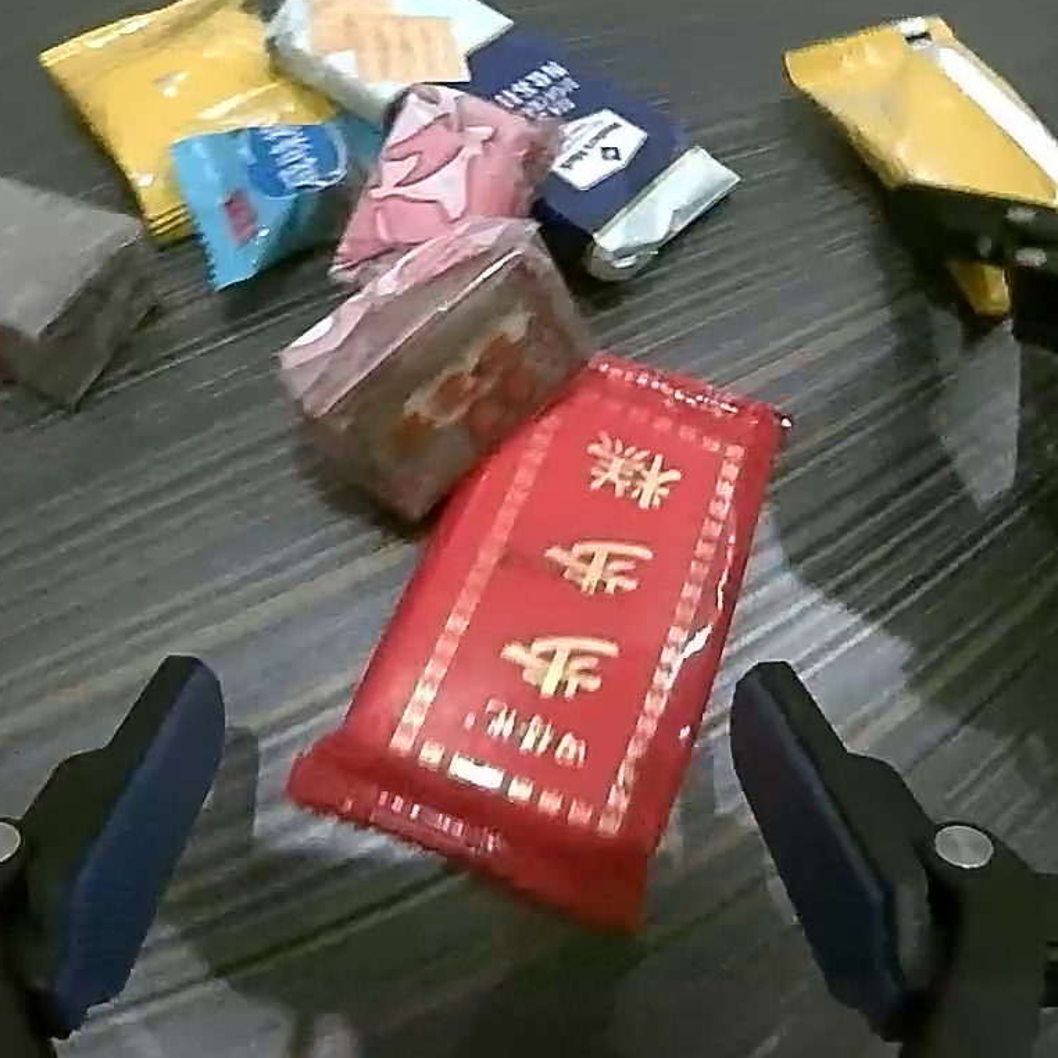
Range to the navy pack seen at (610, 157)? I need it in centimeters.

19.0 cm

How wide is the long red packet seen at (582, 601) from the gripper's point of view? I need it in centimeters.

5.4 cm

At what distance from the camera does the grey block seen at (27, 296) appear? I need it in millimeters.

157 mm

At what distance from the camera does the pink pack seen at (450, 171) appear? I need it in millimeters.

159 mm

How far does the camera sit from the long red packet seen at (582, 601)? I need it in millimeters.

139 mm

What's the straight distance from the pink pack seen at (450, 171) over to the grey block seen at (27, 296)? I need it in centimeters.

9.0 cm

